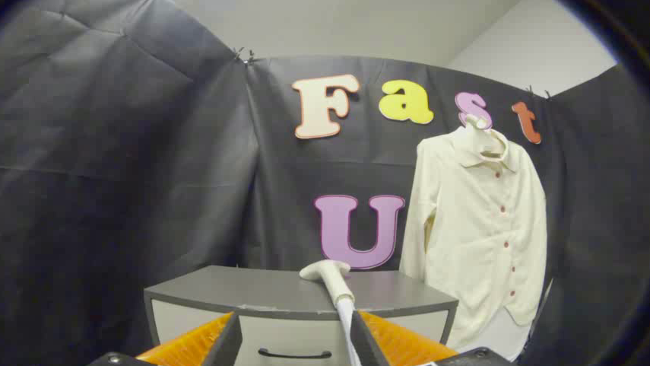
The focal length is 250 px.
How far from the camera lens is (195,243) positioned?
568 millimetres

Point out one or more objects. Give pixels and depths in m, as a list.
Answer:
- cream button-up shirt [483, 230]: 0.485 m
- grey cabinet [266, 292]: 0.378 m
- dark handle [294, 354]: 0.281 m

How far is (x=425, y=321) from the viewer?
29.9 cm

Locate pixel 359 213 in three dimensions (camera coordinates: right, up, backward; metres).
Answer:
(0.124, -0.121, -0.865)

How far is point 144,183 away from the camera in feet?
1.557

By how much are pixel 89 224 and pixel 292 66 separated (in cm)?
104.0

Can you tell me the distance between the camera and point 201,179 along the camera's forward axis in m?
0.644

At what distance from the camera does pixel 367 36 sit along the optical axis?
2.023m

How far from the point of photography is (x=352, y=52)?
7.337 ft

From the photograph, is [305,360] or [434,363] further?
[305,360]

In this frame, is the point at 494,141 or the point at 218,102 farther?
the point at 218,102

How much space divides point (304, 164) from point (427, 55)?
8.094 feet

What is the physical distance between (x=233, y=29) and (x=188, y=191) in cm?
207.4

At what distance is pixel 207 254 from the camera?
583 millimetres

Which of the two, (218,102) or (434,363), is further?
(218,102)

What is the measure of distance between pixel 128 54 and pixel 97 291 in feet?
2.013

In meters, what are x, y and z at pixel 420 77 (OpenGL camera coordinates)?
(0.459, 0.586, -1.031)

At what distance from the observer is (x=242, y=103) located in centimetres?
89.6
